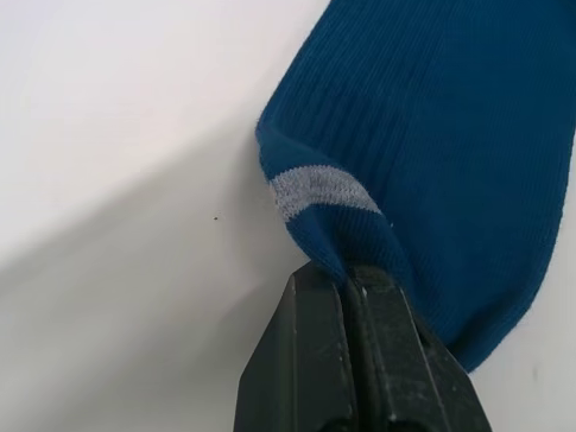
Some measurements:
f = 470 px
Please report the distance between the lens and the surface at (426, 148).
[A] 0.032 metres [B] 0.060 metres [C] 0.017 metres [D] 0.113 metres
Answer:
[D]
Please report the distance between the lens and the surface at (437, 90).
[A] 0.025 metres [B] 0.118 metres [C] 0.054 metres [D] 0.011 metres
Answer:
[B]
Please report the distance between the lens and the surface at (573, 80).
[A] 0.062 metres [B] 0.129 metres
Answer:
[B]
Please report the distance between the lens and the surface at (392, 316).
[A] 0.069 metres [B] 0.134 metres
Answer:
[A]
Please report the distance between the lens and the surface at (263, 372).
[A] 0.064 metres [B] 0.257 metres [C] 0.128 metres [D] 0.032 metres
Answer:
[A]
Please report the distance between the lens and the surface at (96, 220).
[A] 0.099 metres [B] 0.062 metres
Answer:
[A]
